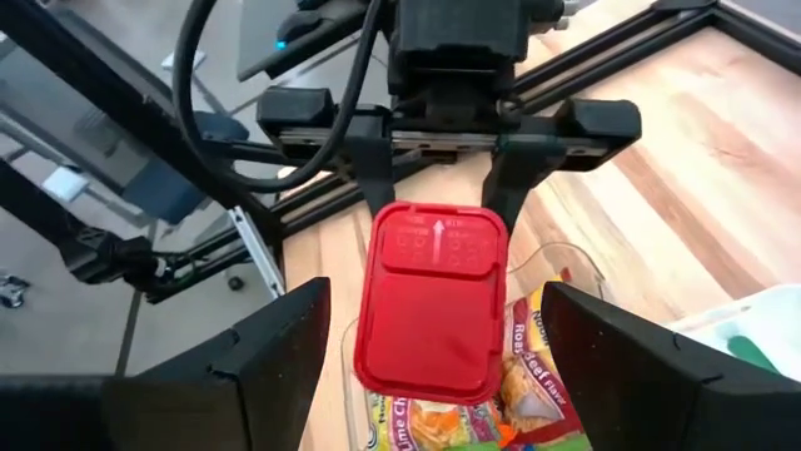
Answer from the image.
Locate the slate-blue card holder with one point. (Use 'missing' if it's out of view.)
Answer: missing
